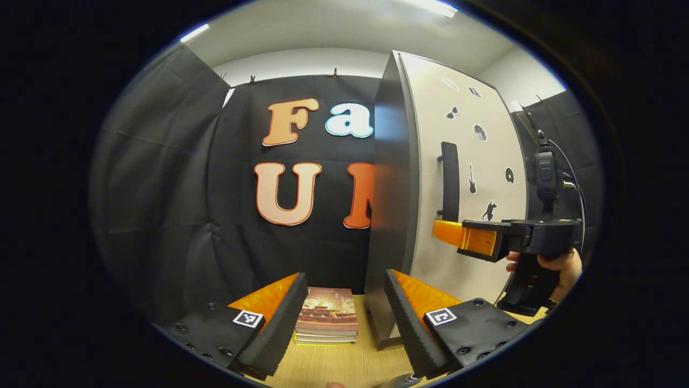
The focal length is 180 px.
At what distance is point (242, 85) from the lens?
738 mm

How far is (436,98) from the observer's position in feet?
0.825

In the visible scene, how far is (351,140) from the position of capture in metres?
0.745

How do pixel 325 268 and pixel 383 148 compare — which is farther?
pixel 325 268

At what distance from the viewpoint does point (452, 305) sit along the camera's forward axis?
6.5cm

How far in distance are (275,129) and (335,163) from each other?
35.8 cm

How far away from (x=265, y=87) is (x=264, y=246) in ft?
3.278

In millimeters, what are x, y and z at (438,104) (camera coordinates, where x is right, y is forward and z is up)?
(186, 251, 202)

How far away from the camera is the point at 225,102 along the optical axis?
28.11 inches

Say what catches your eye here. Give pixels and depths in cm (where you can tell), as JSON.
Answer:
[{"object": "wooden table", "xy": [345, 367]}, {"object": "tall cabinet", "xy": [395, 215], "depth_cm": 35.2}, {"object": "handle", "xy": [449, 180], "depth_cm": 22.7}]

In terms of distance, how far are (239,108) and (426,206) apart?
103.1 cm

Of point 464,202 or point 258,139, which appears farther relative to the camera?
point 258,139

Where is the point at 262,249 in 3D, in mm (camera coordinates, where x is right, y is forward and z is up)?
(-370, 699, -281)

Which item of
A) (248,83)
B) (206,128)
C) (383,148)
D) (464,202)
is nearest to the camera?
(464,202)

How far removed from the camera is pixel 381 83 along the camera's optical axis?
1.606 feet

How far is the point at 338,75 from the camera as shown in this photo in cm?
79.3

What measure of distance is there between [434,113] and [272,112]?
78.7 cm

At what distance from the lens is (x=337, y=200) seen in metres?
0.704
